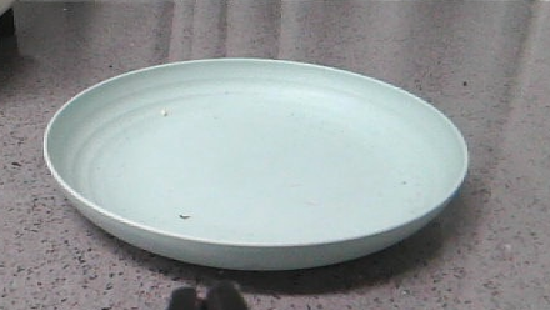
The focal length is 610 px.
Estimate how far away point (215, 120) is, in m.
0.360
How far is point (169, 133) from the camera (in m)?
0.345
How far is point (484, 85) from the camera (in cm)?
42.4
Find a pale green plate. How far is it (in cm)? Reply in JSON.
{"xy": [233, 164], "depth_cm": 31.6}
